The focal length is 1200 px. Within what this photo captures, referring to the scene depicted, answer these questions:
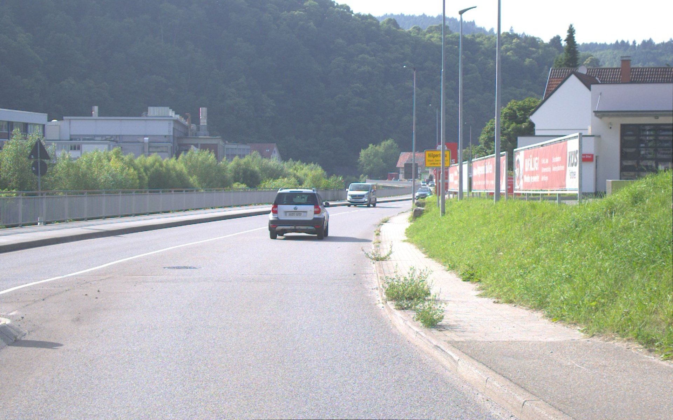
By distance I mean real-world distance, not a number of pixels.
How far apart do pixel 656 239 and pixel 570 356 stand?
13.5ft

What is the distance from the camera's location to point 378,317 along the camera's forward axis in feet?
48.3

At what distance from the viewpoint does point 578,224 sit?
17.8m

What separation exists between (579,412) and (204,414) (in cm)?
259

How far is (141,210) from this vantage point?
2118 inches

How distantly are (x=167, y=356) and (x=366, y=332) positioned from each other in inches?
102

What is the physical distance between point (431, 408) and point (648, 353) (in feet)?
8.38

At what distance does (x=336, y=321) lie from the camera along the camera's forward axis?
14.3 m

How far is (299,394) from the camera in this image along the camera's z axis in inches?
362

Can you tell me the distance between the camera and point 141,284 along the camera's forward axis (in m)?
20.3

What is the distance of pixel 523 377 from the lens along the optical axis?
29.6ft

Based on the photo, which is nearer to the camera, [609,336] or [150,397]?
[150,397]

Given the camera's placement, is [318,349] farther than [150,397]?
Yes

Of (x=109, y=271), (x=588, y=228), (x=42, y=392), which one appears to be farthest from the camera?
(x=109, y=271)

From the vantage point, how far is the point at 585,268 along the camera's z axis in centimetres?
1448

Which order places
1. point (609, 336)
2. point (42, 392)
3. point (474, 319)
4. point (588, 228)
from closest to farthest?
point (42, 392) → point (609, 336) → point (474, 319) → point (588, 228)

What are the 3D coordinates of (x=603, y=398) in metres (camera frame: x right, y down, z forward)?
(1.81, 1.29, 8.08)

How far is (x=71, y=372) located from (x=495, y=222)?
15.9m

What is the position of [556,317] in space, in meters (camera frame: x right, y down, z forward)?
(2.45, 1.22, 13.22)

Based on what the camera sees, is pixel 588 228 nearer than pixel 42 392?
No

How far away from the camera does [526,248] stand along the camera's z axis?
19.0m

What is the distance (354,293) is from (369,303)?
1.55 meters

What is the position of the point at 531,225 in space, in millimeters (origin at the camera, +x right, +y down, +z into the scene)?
(3495, 347, 21249)
